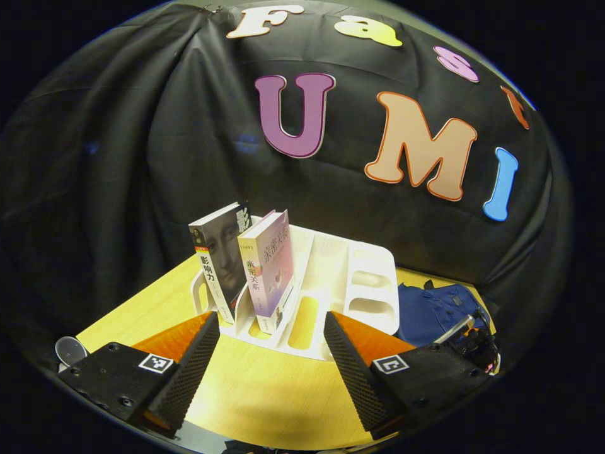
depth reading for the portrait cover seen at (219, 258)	0.305 meters
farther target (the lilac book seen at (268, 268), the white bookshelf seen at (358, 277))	the white bookshelf
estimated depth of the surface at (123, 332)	0.237 meters
